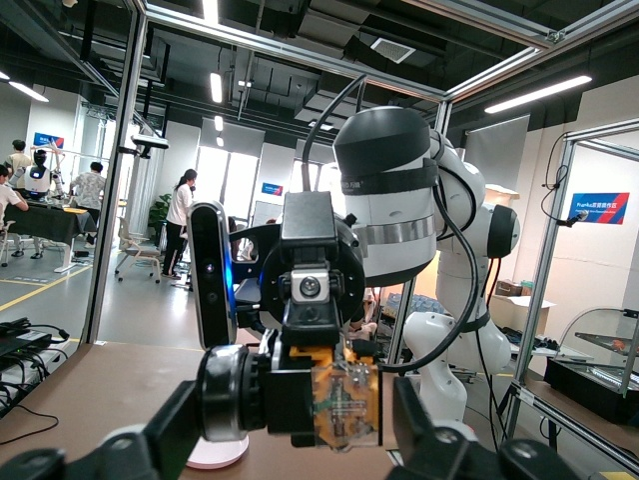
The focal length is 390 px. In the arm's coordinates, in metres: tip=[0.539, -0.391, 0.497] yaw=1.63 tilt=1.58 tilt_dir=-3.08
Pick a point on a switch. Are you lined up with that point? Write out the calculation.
Switch: at (319, 394)
Going straight down, the gripper lands at: (298, 390)
Offset right in the picture ~ 0.008 m
Offset up in the picture ~ -0.020 m
Picture right, in the arm's axes = (cos(yaw), sin(yaw)) = (cos(1.63), sin(1.63)) = (-0.059, 0.998)
Picture up, in the arm's axes = (-sin(yaw), cos(yaw)) = (-0.998, -0.059)
Move = offset right * picture right + offset up * picture up = 0.008 * (-0.059, 0.998) + (-0.020) * (-0.998, -0.059) = (0.019, 0.009) m
New position = tip + move = (0.539, -0.391) + (0.019, 0.009) = (0.558, -0.382) m
Distance to move = sqrt(0.019**2 + 0.009**2) = 0.021 m
Lined up (within 0.02 m)? 0.021 >= 0.02, so no
